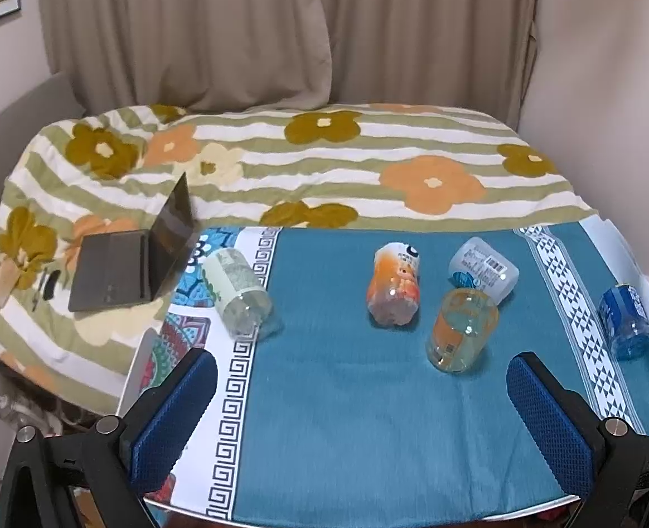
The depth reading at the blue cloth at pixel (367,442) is 30.3 cm.
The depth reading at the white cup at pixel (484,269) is 37.8 cm.
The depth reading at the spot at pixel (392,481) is 27.1 cm.
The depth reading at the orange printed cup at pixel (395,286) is 36.3 cm.
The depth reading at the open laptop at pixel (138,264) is 76.2 cm.
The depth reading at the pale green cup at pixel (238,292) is 36.2 cm.
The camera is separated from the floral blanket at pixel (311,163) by 99.3 cm.
